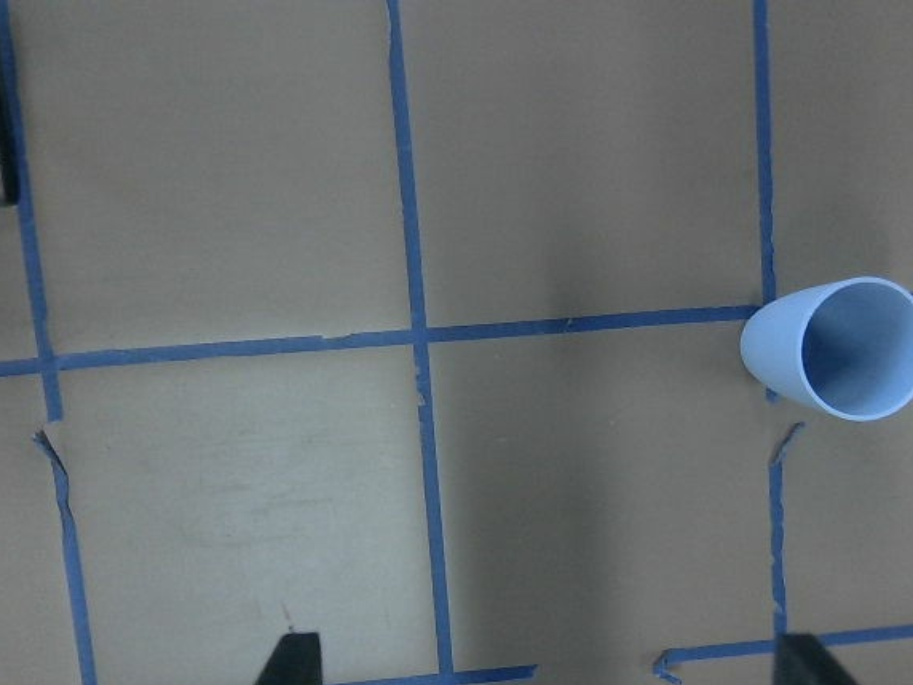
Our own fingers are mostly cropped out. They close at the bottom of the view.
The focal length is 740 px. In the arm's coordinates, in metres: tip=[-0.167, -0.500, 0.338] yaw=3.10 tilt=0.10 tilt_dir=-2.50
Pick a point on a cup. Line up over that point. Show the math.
Cup: pixel (840, 347)
Spot straight below the gripper: (468, 446)
Offset right in the image ≈ 0.245 m
Offset up in the image ≈ 0.062 m
Image right, in the arm's axes = (cos(yaw), sin(yaw)) = (cos(3.10), sin(3.10)) = (-0.999, 0.042)
Image up, in the arm's axes = (-sin(yaw), cos(yaw)) = (-0.042, -0.999)
Move = offset right * image right + offset up * image up = 0.245 * (-0.999, 0.042) + 0.062 * (-0.042, -0.999) = (-0.247, -0.052) m
Target = tip + move = (-0.167, -0.500) + (-0.247, -0.052) = (-0.414, -0.552) m
Length of the move = sqrt((-0.247)^2 + (-0.052)^2) = 0.252 m
Already lined up (within 0.02 m)? 0.252 >= 0.02, so no
